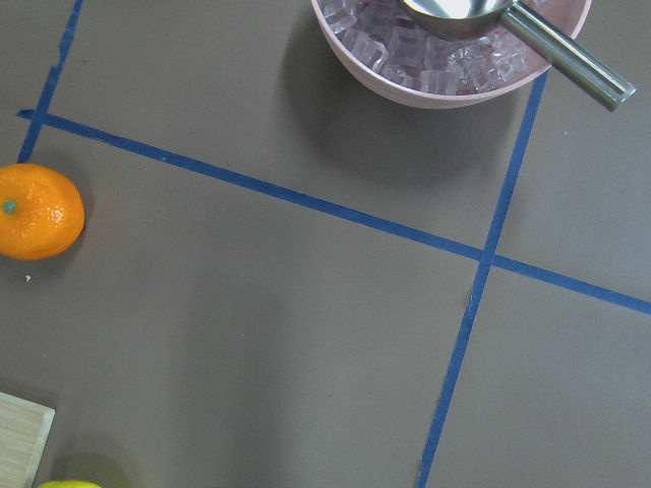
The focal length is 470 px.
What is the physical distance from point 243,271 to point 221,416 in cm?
12.1

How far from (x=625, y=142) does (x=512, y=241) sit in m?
0.134

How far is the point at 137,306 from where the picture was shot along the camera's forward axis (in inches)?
15.52

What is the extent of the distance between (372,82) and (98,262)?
26.7 cm

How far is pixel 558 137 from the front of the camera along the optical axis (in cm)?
41.0

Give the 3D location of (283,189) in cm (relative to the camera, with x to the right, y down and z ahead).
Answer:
(-3.7, -4.5, 40.2)

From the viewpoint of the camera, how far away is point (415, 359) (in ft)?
1.303

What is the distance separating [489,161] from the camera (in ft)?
1.336

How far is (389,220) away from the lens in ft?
1.321

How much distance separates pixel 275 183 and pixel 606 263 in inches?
11.57

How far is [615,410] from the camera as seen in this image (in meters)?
0.399

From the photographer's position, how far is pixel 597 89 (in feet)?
0.972

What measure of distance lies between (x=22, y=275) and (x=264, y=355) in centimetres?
21.4

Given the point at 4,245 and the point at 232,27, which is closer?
the point at 4,245

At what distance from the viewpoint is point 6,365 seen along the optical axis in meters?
0.389

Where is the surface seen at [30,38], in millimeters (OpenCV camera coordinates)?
(-256, -176, 403)

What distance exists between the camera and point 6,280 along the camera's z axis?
392 mm

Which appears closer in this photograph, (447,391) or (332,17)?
(332,17)

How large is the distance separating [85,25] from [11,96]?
87 millimetres

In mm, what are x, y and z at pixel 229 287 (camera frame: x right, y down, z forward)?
(-82, 38, 397)

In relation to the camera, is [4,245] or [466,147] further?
[466,147]
